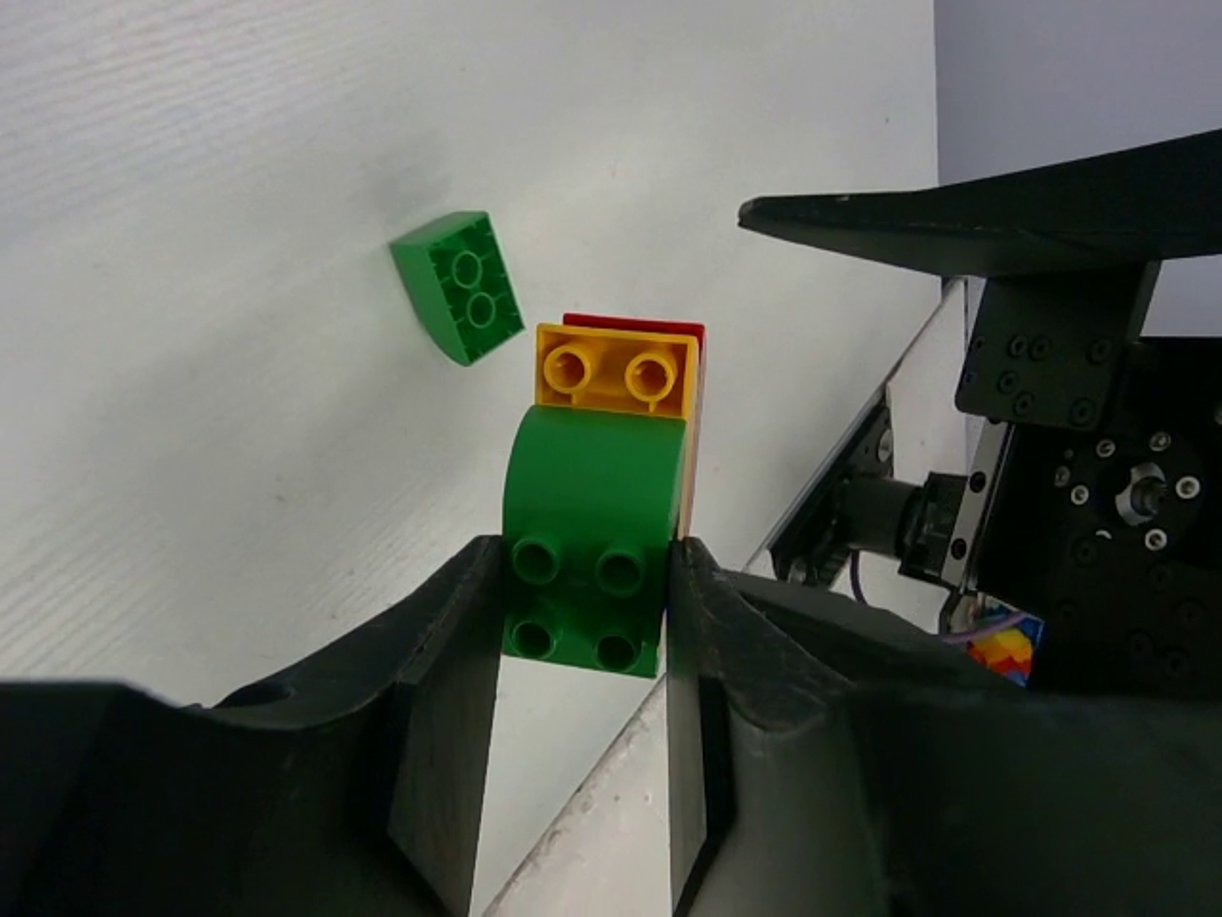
width of the green brick at (451, 266) in scene: 0.036 m
distance from camera to the green brick at (451, 266): 0.262 m
